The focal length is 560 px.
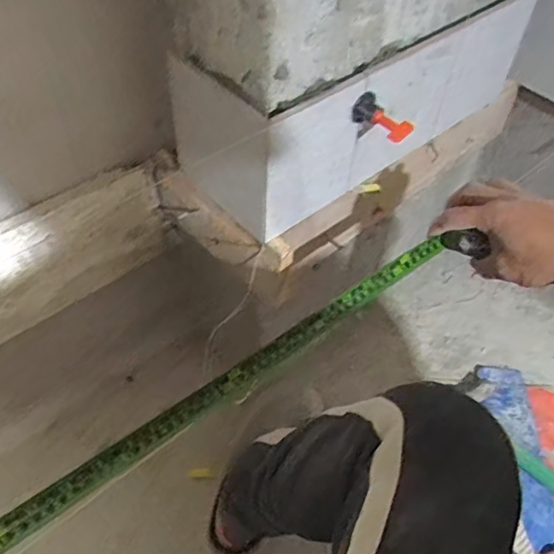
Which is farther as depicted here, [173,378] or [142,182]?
[173,378]

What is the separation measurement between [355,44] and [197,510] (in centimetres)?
66.4

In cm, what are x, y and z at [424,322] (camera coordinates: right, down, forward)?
(26.1, 8.1, 99.8)

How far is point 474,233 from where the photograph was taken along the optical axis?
51.4cm

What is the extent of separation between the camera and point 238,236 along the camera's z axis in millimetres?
633

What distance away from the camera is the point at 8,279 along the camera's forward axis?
0.635 m

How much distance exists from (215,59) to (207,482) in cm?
59.3

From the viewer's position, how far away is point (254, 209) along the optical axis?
572mm

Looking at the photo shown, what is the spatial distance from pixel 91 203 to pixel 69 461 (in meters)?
0.465

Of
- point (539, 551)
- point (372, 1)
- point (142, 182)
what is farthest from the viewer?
point (539, 551)

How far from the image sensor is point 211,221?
0.656m

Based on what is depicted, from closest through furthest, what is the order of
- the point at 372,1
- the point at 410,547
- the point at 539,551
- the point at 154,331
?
the point at 410,547 → the point at 372,1 → the point at 539,551 → the point at 154,331

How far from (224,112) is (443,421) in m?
0.331

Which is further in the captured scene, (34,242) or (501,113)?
(501,113)

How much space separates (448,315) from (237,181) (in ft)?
1.884

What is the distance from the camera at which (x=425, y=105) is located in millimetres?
661

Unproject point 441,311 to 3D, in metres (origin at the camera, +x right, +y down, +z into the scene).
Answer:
(0.295, 0.062, 1.007)

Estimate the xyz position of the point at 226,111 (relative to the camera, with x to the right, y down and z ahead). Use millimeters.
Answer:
(-46, -153, 521)

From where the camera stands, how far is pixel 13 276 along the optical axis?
0.635 metres

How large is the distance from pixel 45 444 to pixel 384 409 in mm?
653

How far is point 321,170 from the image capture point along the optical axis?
592mm

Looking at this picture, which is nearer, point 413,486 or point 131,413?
point 413,486

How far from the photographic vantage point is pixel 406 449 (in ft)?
1.298
